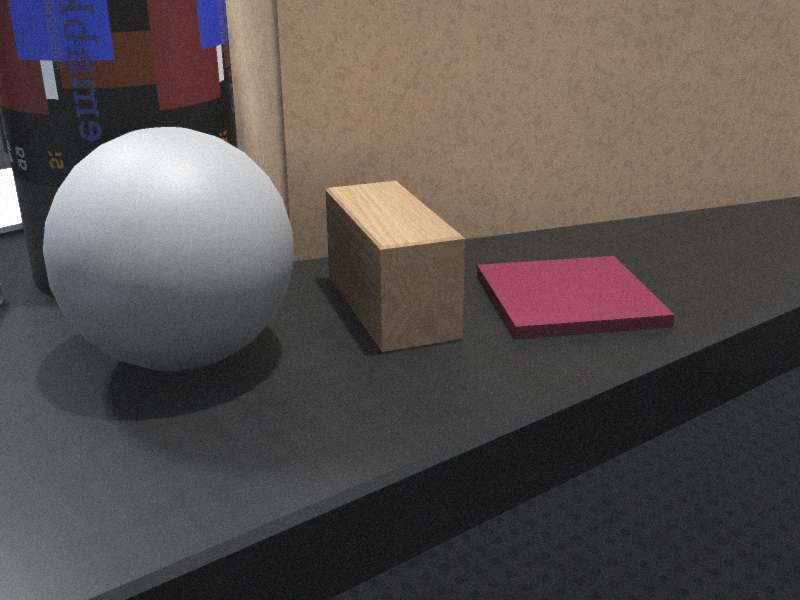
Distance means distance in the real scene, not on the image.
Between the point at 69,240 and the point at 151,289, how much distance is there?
25mm

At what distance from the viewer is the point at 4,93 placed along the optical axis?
0.28 meters

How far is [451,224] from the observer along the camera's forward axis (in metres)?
0.34

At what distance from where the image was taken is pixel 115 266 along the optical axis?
8.37 inches

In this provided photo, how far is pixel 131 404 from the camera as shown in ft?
0.77

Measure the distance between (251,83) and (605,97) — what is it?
141 millimetres

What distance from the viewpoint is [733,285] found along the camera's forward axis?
0.30m

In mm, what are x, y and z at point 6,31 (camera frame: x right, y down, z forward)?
(-117, -80, 262)

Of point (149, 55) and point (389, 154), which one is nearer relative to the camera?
point (149, 55)

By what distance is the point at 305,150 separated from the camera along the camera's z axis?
312 mm

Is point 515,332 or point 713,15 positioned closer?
point 515,332

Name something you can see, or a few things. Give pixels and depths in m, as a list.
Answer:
- ball (168, 248): 0.212 m

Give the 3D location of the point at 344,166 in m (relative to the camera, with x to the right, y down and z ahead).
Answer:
(-0.020, -0.048, 0.319)

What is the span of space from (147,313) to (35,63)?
0.321ft

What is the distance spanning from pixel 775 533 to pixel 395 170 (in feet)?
3.63

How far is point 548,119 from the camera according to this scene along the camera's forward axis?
1.111ft

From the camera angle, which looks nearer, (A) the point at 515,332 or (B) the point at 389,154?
(A) the point at 515,332

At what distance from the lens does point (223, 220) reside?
0.22m
